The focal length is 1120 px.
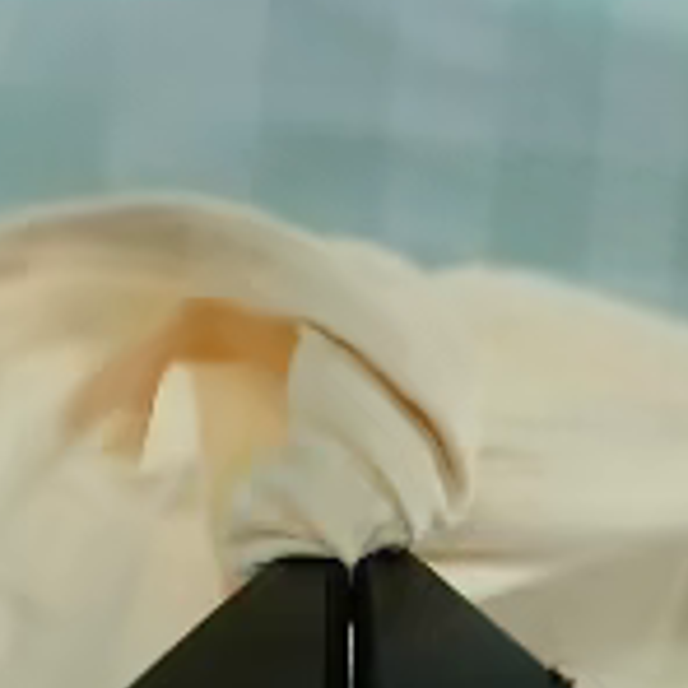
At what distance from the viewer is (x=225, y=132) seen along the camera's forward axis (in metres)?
0.278

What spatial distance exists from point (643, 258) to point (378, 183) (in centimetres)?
10.2

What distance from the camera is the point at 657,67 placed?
1.137ft

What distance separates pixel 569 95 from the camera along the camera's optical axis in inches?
13.02

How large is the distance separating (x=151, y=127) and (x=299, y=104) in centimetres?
4.1

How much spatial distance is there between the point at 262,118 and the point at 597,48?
0.370 feet

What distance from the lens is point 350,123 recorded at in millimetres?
295

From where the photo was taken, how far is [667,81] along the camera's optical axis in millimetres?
349

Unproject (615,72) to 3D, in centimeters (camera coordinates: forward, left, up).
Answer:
(33.8, -8.2, 8.2)

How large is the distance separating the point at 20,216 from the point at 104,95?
0.113ft

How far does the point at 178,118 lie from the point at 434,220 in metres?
0.079

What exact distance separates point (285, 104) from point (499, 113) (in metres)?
0.068

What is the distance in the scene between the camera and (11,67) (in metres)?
0.250

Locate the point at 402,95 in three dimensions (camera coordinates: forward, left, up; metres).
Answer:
(0.302, -0.016, 0.067)

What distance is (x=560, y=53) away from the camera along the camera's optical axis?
0.327 m

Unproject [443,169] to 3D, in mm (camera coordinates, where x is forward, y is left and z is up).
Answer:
(311, -28, 48)

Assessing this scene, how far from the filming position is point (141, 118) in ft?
0.874

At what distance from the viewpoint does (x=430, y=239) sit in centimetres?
31.1
